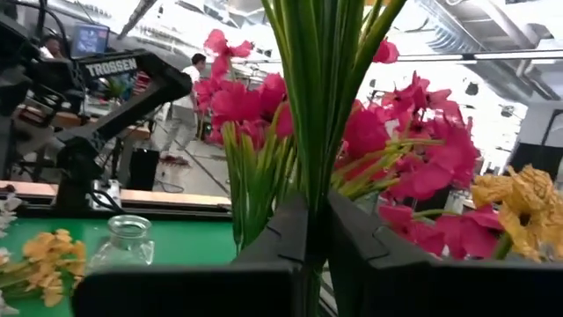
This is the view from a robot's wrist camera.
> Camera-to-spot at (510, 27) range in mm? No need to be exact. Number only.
3291
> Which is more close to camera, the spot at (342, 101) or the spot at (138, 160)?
spot at (342, 101)
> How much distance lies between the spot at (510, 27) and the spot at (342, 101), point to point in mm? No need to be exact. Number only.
4426
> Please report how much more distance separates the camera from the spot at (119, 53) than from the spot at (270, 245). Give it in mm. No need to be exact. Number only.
494
